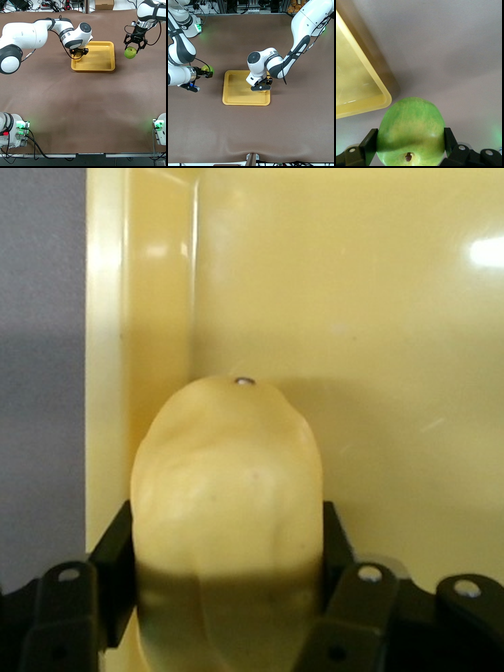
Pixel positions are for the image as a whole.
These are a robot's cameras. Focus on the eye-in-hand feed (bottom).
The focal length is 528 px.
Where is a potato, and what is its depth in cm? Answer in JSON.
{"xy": [222, 501], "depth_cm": 12.1}
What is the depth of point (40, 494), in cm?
20.3
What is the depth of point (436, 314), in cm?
17.1
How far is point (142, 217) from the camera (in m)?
0.170
